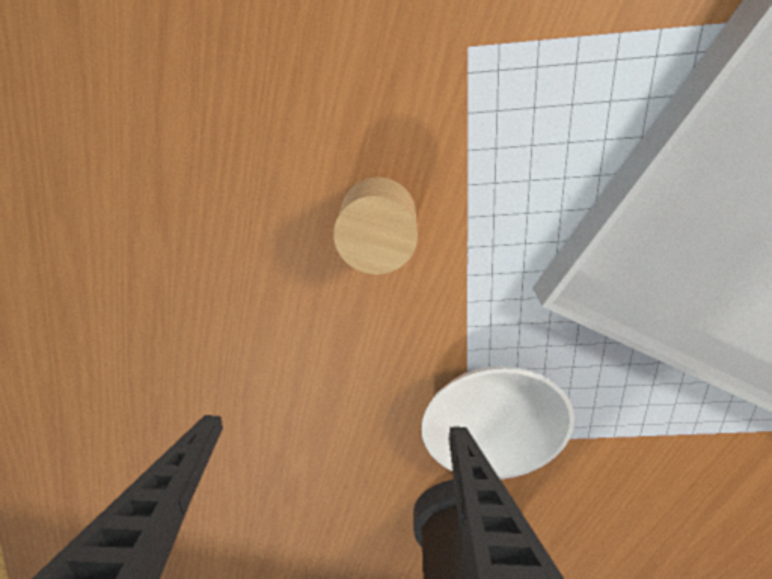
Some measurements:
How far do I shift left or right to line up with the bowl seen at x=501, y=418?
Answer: 9.7 centimetres to the right, more or less.
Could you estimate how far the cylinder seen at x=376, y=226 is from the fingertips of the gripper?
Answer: The gap is 13.1 centimetres.
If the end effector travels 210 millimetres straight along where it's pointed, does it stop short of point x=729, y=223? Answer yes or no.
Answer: No
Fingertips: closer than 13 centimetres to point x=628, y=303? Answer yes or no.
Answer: No
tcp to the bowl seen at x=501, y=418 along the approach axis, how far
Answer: 16.0 centimetres in the pointing direction.
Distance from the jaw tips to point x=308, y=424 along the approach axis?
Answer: It's 16.6 centimetres.
